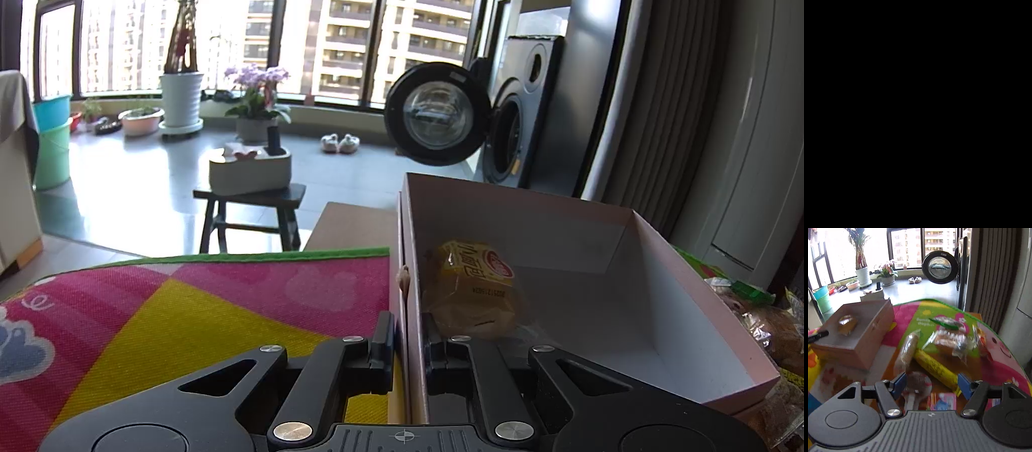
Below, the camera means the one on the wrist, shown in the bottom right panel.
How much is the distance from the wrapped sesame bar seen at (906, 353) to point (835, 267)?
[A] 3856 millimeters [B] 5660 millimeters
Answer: [A] 3856 millimeters
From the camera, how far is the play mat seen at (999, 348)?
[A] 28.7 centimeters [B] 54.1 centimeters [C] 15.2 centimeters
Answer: [A] 28.7 centimeters
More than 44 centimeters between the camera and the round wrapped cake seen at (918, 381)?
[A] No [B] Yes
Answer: [A] No
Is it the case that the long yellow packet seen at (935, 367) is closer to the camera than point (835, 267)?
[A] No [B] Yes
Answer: [B] Yes
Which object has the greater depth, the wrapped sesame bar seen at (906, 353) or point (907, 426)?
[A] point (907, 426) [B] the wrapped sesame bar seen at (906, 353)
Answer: [B] the wrapped sesame bar seen at (906, 353)
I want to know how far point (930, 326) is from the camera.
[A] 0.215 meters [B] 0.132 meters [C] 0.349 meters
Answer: [C] 0.349 meters
